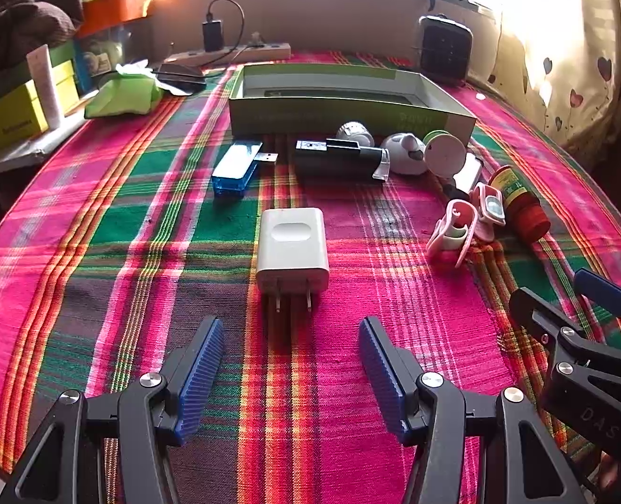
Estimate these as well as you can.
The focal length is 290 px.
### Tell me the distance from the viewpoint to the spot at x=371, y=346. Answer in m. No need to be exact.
That's 0.10 metres.

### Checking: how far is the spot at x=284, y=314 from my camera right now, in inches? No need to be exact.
Roughly 5 inches from the viewpoint.

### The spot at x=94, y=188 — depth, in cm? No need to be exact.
Around 19 centimetres.

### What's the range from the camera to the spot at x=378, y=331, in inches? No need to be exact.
It's about 4 inches away.

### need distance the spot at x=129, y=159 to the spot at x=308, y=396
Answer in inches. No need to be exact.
About 10 inches apart.

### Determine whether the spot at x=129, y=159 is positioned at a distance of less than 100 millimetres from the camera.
no

